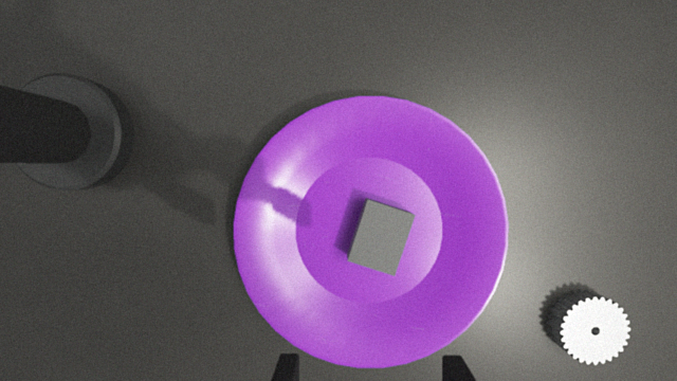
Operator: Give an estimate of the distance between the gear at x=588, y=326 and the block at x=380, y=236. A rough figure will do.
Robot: about 18 centimeters
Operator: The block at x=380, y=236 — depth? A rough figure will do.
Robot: about 26 centimeters
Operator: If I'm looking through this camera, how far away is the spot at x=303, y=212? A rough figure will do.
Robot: about 28 centimeters
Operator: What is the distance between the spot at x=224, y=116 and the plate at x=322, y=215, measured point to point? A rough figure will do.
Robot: about 11 centimeters
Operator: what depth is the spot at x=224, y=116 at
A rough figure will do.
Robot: about 28 centimeters
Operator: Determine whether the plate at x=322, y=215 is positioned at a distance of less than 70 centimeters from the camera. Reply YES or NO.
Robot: YES
